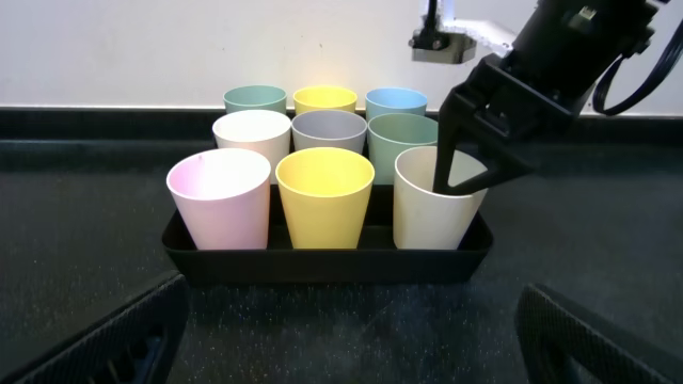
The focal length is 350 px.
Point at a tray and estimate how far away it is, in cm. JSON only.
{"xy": [376, 262], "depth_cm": 26.2}
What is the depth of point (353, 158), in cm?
28.3
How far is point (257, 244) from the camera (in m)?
0.275
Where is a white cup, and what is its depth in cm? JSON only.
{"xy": [432, 214], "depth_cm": 25.3}
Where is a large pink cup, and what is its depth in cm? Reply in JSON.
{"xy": [217, 181], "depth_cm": 27.9}
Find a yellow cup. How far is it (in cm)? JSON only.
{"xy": [326, 175], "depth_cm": 29.3}
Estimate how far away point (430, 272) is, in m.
0.273
